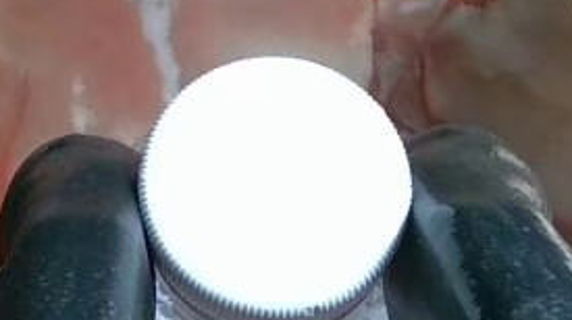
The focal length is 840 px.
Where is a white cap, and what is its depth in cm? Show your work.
Location: (273, 188)
Endpoints: (209, 316), (332, 70)
Apparent span = √((332 - 209)² + (316 - 70)²) = 275 px
Physical span ≈ 2.9 cm
Distance = focal length × physical span / apparent span = 840 × 2.9 / 275 = 8.9 cm
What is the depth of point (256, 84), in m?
0.09
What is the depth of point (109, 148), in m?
0.09
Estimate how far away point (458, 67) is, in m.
0.22
